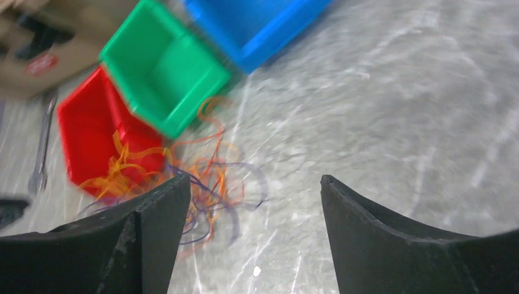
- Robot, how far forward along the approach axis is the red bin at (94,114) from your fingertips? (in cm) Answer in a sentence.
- In the gripper's forward direction, the gap from the tips to the red bin at (94,114) measures 25.5 centimeters.
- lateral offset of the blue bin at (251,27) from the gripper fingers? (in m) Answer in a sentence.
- Seen from the wrist camera, the blue bin at (251,27) is offset from the fingertips by 0.015 meters to the left.
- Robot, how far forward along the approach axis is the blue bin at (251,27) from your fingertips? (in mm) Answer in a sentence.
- Projected onto the approach axis, the distance from the fingertips to the blue bin at (251,27) comes to 301 millimeters.
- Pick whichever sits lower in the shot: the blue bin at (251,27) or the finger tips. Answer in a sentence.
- In the shot, the finger tips appear lower than the blue bin at (251,27).
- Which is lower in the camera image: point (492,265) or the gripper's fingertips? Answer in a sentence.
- In the camera image, point (492,265) appears lower than the gripper's fingertips.
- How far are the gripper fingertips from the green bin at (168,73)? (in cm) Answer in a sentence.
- From the end effector fingertips to the green bin at (168,73) it is 36.0 centimeters.
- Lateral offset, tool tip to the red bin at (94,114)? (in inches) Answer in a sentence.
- The lateral move that lines the hand up with the red bin at (94,114) is 11.5 inches to the left.
